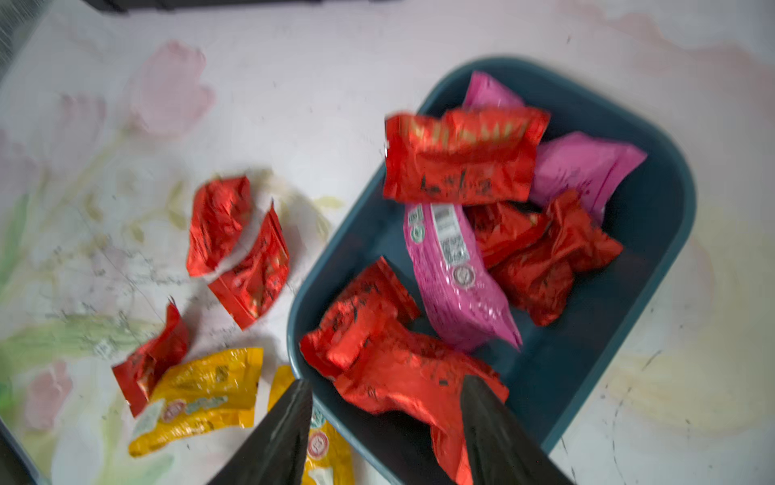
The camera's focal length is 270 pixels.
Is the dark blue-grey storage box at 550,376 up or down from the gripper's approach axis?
down

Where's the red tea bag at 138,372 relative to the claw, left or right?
left

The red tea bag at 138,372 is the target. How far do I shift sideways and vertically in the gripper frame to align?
left by 20.9 centimeters; down by 11.0 centimeters

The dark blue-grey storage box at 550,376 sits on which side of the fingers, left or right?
right

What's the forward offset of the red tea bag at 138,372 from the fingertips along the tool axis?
about 9.4 centimeters

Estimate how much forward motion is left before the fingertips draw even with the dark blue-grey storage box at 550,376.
about 5.6 centimeters

